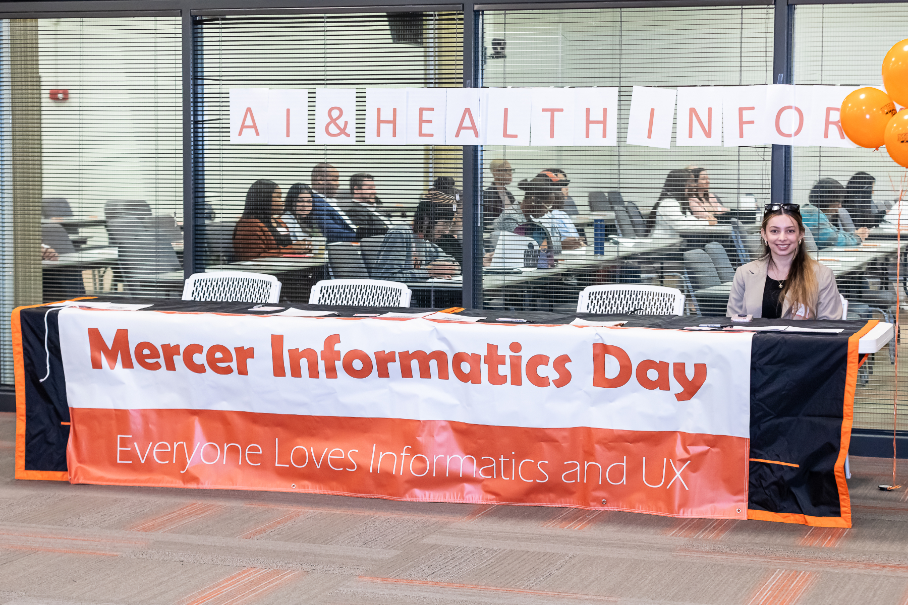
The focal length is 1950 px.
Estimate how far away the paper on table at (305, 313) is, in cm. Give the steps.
Edge pixels: (276, 312), (336, 314)
True size ≈ 26.8 cm
Size in pixels = √((336 − 276)² + (314 − 312)²) = 60 px
Distance = focal length × true size / size in pixels = 1950 × 26.8 / 60 = 871.0 cm
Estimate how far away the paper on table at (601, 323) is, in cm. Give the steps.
Edge pixels: (572, 321), (623, 324)
True size ≈ 21.1 cm
Size in pixels = √((623 − 572)² + (324 − 321)²) = 51 px
Distance = focal length × true size / size in pixels = 1950 × 21.1 / 51 = 806.8 cm
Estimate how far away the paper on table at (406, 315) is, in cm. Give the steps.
Edge pixels: (379, 315), (431, 314)
True size ≈ 22.9 cm
Size in pixels = √((431 − 379)² + (315 − 314)²) = 52 px
Distance = focal length × true size / size in pixels = 1950 × 22.9 / 52 = 858.8 cm
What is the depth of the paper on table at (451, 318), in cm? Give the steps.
Edge pixels: (424, 317), (484, 318)
True size ≈ 26.0 cm
Size in pixels = √((484 − 424)² + (318 − 317)²) = 60 px
Distance = focal length × true size / size in pixels = 1950 × 26.0 / 60 = 845.0 cm
